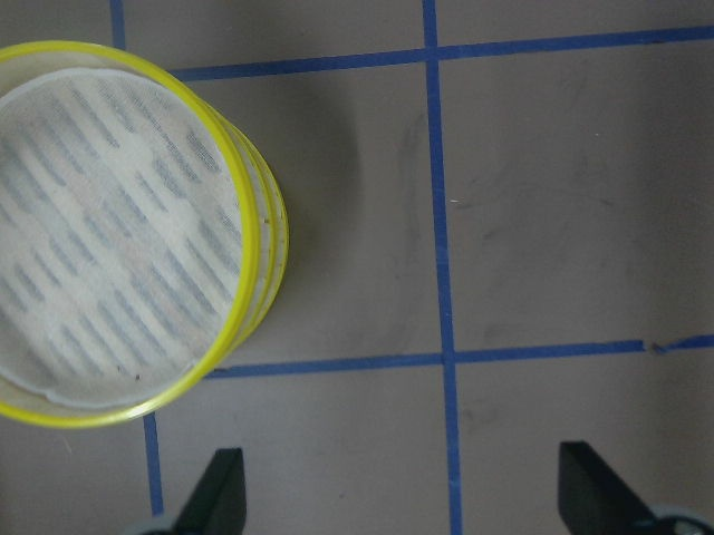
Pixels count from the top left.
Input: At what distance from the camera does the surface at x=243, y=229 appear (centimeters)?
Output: roughly 28.3 cm
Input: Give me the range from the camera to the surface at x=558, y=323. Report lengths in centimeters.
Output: roughly 40.7 cm
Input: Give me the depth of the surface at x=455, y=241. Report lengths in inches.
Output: roughly 15.9 in
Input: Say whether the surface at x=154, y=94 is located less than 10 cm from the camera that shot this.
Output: no
